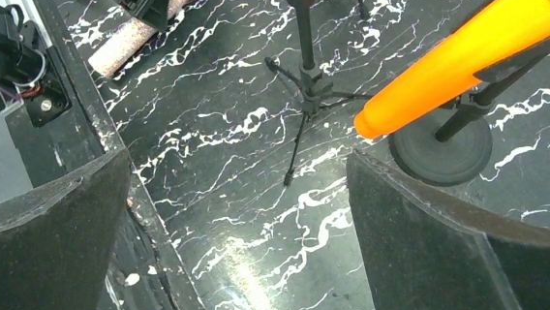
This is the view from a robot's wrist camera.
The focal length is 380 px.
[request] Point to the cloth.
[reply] Not found.
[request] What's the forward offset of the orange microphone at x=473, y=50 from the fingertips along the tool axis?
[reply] 0.08 metres.
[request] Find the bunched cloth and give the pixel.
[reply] Not in the image.
